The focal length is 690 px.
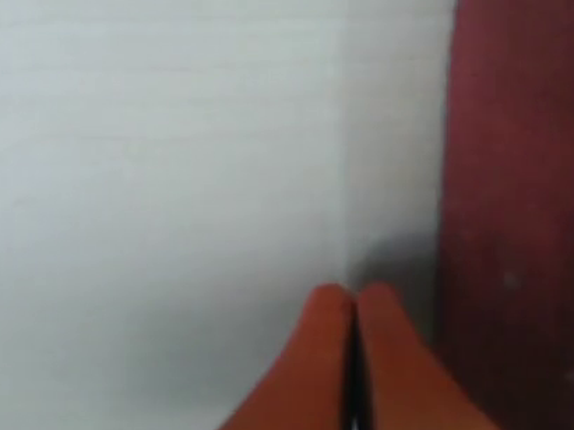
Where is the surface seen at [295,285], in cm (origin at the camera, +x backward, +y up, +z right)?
(-13.8, -1.4, 0.2)

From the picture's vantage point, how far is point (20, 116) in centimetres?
12.2

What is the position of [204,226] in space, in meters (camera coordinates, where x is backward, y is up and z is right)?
(-0.132, -0.002, -0.015)

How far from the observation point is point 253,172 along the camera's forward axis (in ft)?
0.426

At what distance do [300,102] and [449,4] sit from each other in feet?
0.110

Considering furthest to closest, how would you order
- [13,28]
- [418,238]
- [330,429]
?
[418,238]
[13,28]
[330,429]

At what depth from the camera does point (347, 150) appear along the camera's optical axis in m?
0.131

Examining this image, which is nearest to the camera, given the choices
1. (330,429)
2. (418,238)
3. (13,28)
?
(330,429)

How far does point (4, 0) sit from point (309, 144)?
5.7cm

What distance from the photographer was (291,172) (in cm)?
13.1

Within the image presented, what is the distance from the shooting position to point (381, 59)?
0.416 ft

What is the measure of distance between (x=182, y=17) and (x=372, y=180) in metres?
0.047

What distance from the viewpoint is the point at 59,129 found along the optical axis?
12.3cm

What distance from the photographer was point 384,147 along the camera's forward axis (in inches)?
5.19

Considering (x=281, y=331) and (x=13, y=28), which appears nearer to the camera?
(x=13, y=28)

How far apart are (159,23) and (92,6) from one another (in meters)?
0.011

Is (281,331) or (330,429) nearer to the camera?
(330,429)

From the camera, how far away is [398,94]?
12.9 cm

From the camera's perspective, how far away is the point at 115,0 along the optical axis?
0.118 metres

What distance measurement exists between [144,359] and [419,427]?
2.95 inches

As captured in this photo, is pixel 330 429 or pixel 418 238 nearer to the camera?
pixel 330 429

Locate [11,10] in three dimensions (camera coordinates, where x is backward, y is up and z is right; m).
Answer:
(-0.117, 0.034, -0.045)

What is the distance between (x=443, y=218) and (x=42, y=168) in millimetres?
72
